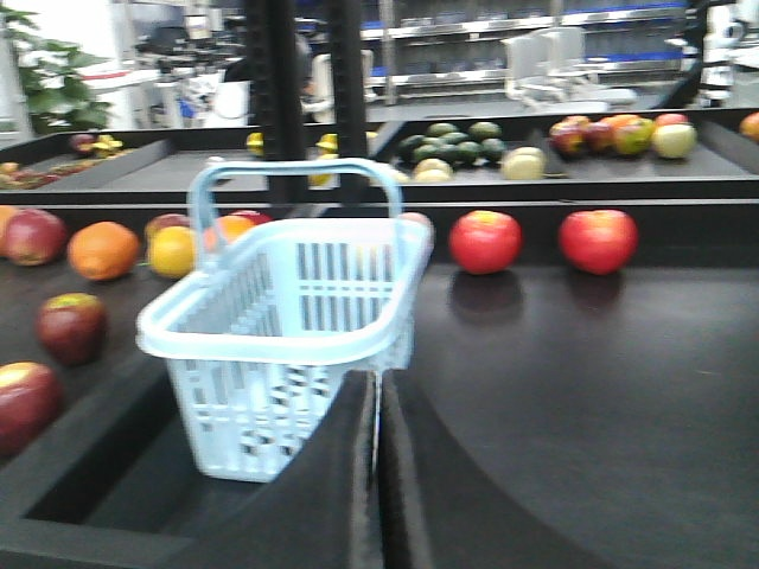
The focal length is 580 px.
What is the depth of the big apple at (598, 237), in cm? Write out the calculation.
Actual size ≈ 8.9 cm
Edge pixels: (598, 210), (598, 274)
Size in the image = 274 - 210 = 64 px
Distance from the camera = focal length × actual size / size in the image = 580 × 8.9 / 64 = 80.7 cm
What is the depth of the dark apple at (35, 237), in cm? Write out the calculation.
Actual size ≈ 9.6 cm
Edge pixels: (35, 209), (35, 264)
Size in the image = 264 - 209 = 55 px
Distance from the camera = focal length × actual size / size in the image = 580 × 9.6 / 55 = 101.2 cm
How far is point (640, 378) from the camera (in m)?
0.59
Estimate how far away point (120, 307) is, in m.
0.84
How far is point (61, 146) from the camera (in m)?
1.97
